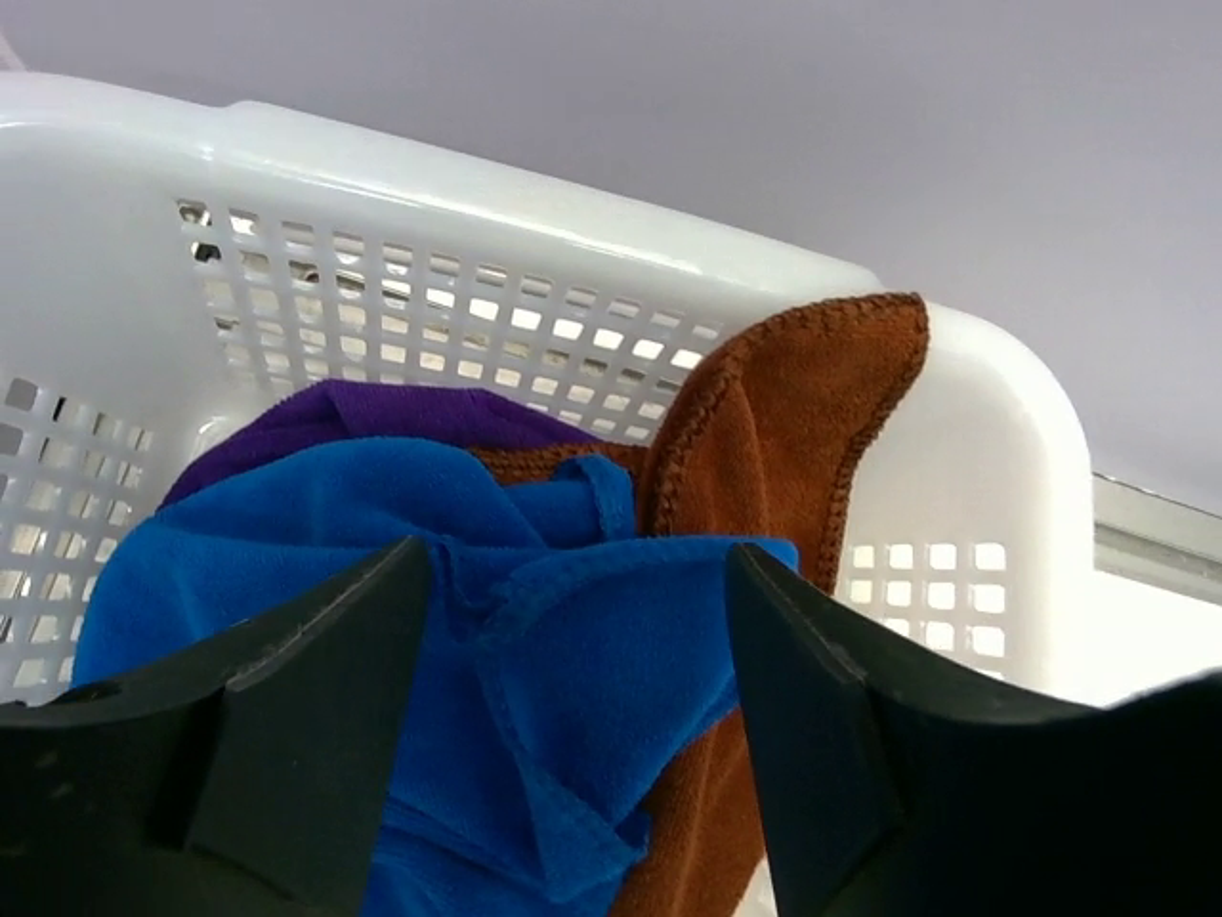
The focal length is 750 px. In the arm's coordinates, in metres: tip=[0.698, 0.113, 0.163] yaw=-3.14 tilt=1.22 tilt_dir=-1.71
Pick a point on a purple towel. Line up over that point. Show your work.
Purple towel: at (468, 419)
Going straight down, the gripper lands at: (556, 567)
Offset right in the picture: about -0.015 m
Offset up in the picture: about 0.047 m
Picture right, in the arm's axes = (cos(yaw), sin(yaw)) = (cos(-3.14), sin(-3.14)) = (-1.000, -0.002)
Picture up, in the arm's axes = (-sin(yaw), cos(yaw)) = (0.002, -1.000)
Move = offset right * picture right + offset up * picture up = -0.015 * (-1.000, -0.002) + 0.047 * (0.002, -1.000) = (0.015, -0.047) m
Goal = tip + move = (0.698, 0.113) + (0.015, -0.047) = (0.713, 0.066) m
Length of the move = sqrt(0.015^2 + (-0.047)^2) = 0.049 m
Lined up to begin with (within 0.02 m)? 0.049 >= 0.02, so no
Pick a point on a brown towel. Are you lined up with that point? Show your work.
Brown towel: at (745, 467)
Going straight down, the gripper lands at: (556, 567)
Offset right in the picture: about 0.051 m
Offset up in the picture: about 0.031 m
Picture right, in the arm's axes = (cos(yaw), sin(yaw)) = (cos(-3.14), sin(-3.14)) = (-1.000, -0.002)
Picture up, in the arm's axes = (-sin(yaw), cos(yaw)) = (0.002, -1.000)
Move = offset right * picture right + offset up * picture up = 0.051 * (-1.000, -0.002) + 0.031 * (0.002, -1.000) = (-0.051, -0.031) m
Goal = tip + move = (0.698, 0.113) + (-0.051, -0.031) = (0.647, 0.082) m
Length of the move = sqrt((-0.051)^2 + (-0.031)^2) = 0.060 m
Lined up (within 0.02 m)? 0.060 >= 0.02, so no
